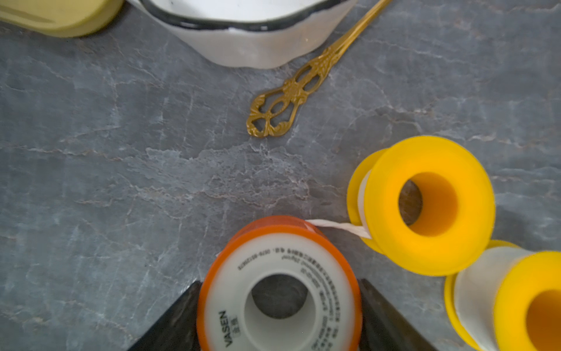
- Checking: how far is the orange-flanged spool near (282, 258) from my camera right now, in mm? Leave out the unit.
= 81
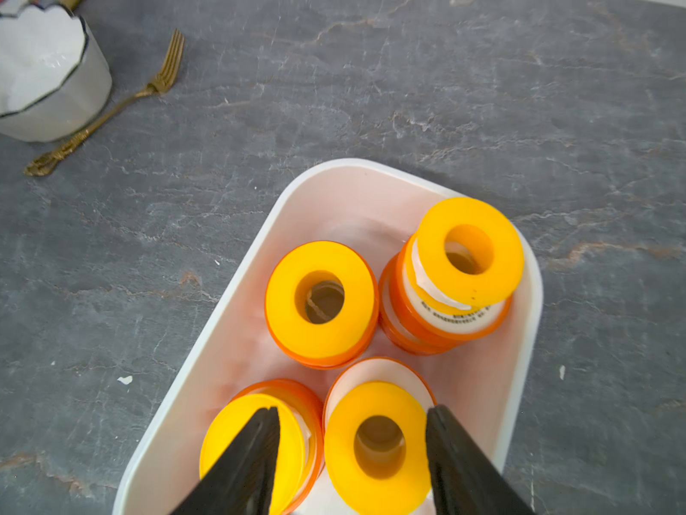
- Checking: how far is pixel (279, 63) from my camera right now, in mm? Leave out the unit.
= 314
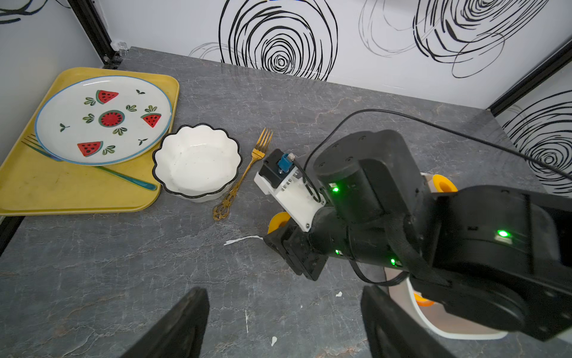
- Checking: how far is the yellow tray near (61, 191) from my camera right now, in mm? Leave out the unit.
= 311
